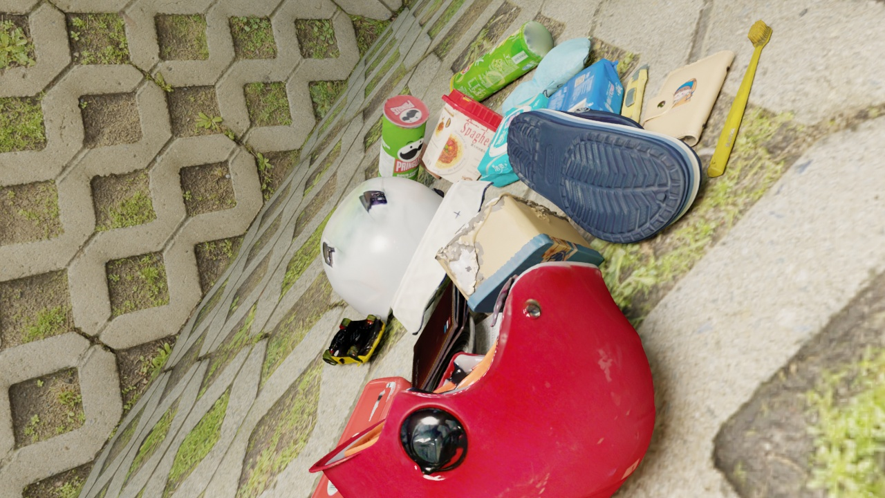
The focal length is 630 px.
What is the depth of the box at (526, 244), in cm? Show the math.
Opposite edges: (460, 292), (567, 219)
True size ≈ 11.6 cm
Size in the image = √((567 − 460)² + (292 − 219)²) = 130 px
Depth = focal length × true size / size in the image = 630 × 11.6 / 130 = 56.2 cm
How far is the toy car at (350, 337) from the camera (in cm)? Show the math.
Opposite edges: (323, 359), (385, 323)
True size ≈ 10.4 cm
Size in the image = √((385 − 323)² + (359 − 323)²) = 72 px
Depth = focal length × true size / size in the image = 630 × 10.4 / 72 = 91.0 cm
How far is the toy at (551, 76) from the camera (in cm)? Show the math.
Opposite edges: (501, 112), (589, 41)
True size ≈ 17.0 cm
Size in the image = √((589 − 501)² + (112 − 41)²) = 113 px
Depth = focal length × true size / size in the image = 630 × 17.0 / 113 = 94.8 cm
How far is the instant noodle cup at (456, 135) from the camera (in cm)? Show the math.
Opposite edges: (469, 97), (437, 178)
True size ≈ 13.6 cm
Size in the image = √((469 − 437)² + (178 − 97)²) = 87 px
Depth = focal length × true size / size in the image = 630 × 13.6 / 87 = 98.5 cm
